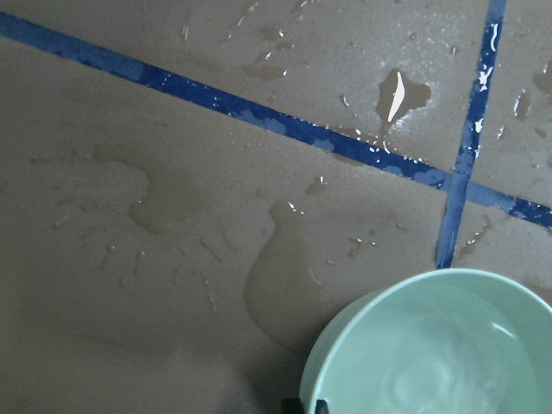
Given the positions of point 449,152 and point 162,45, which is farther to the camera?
point 449,152

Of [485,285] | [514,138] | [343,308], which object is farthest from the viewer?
[514,138]

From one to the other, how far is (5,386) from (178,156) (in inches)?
4.49

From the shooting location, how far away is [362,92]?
19.5cm

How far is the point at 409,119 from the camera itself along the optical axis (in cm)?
19.9

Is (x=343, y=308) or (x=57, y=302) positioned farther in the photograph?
(x=343, y=308)

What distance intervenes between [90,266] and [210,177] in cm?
6.2

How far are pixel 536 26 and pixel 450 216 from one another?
12.0cm

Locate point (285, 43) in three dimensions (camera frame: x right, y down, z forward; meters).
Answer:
(0.004, -0.079, 0.190)

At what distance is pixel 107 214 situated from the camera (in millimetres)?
168

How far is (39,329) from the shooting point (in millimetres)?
160

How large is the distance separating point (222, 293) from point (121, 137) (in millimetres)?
80

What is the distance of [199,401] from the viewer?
16.9 centimetres

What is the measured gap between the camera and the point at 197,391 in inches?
6.65

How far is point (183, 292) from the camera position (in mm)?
171

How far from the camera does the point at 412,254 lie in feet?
0.633

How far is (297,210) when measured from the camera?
0.184m

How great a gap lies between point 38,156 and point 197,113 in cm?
6.8

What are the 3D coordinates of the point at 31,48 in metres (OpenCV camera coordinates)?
(-0.103, -0.068, 0.169)

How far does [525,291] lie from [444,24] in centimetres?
13.8

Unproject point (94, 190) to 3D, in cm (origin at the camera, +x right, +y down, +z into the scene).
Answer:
(-7.6, -0.8, 16.8)

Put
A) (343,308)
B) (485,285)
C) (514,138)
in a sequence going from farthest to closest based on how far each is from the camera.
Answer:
(514,138) → (343,308) → (485,285)

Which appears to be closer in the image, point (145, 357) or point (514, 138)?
point (145, 357)
